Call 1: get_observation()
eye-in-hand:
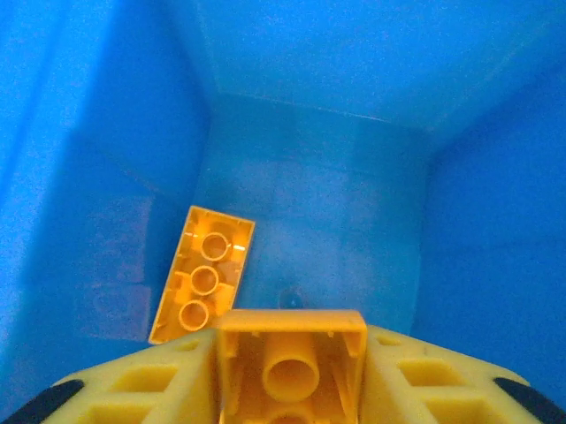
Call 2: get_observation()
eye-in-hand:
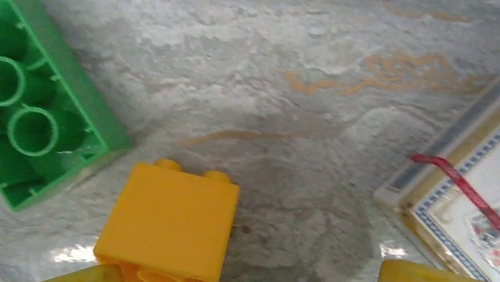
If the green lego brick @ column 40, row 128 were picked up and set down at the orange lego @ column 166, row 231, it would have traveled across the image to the right.
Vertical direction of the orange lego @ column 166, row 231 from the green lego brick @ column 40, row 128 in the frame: down
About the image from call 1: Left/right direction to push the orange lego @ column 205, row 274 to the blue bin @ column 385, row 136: right.
